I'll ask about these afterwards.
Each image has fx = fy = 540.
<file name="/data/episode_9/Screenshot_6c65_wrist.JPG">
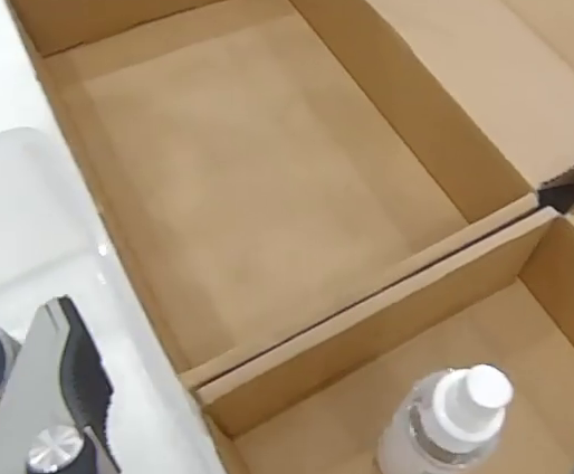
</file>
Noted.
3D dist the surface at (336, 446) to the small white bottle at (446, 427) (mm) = 117
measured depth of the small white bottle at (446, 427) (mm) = 176
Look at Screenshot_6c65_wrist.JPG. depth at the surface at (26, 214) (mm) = 309
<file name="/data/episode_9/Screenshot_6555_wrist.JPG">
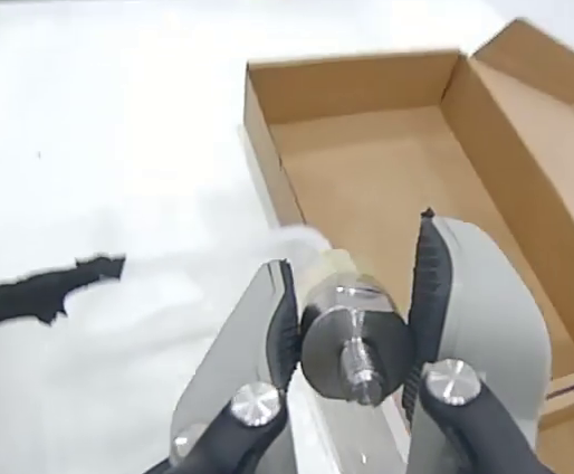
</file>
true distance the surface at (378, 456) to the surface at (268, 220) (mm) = 215
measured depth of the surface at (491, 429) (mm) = 77
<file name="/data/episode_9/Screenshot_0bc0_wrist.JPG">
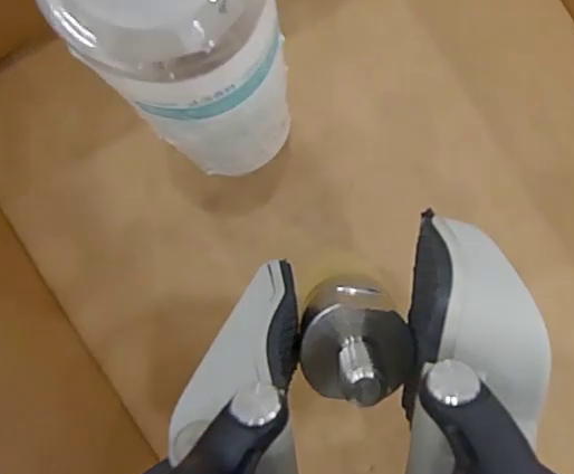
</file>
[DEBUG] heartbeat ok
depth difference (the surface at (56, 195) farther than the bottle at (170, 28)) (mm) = 97
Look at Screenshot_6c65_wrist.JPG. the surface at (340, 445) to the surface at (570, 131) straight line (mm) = 260
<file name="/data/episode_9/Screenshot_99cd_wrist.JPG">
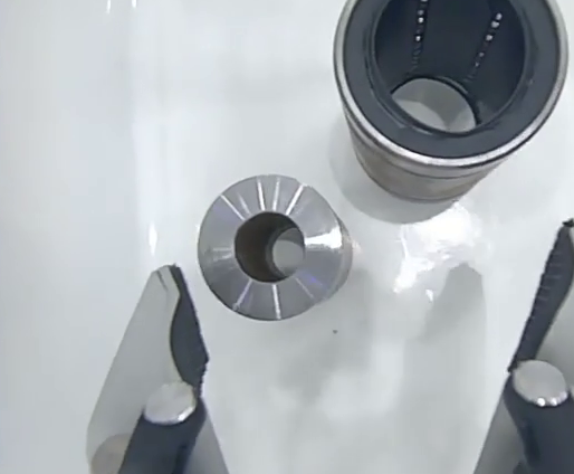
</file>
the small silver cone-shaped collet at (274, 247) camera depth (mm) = 148
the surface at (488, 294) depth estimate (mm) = 174
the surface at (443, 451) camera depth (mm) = 175
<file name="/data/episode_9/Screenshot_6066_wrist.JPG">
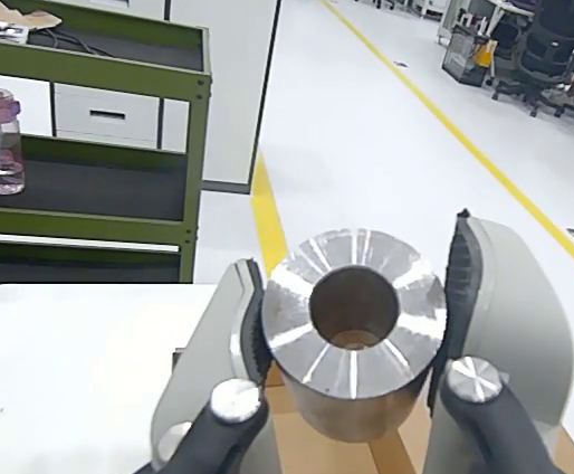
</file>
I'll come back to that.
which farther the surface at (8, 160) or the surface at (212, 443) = surface at (8, 160)
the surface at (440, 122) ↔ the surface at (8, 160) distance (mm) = 2476
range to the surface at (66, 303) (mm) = 703
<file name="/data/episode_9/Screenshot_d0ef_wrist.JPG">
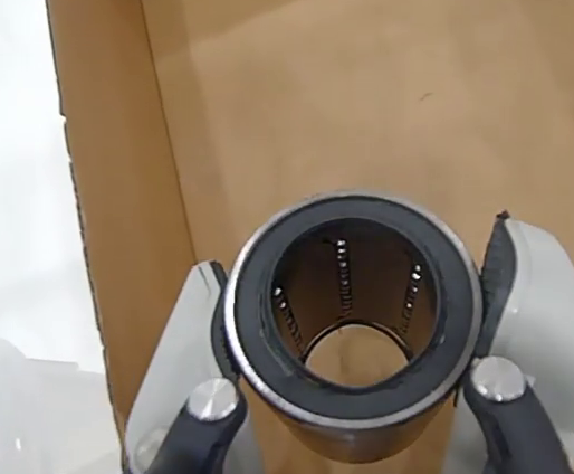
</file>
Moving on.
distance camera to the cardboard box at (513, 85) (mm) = 190
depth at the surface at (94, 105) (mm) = 193
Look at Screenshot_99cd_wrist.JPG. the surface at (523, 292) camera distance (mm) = 172
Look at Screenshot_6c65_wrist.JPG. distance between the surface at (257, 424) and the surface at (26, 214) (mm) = 166
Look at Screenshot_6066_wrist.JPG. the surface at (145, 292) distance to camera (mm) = 736
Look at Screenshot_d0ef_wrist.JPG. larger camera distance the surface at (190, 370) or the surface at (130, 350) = surface at (130, 350)
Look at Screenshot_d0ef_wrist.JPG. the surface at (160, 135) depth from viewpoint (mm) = 229
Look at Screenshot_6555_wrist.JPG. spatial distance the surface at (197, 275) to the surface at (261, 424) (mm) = 239
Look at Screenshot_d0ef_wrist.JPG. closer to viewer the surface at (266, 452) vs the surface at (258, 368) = surface at (258, 368)
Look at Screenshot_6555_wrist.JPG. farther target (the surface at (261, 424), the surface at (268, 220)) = surface at (268, 220)
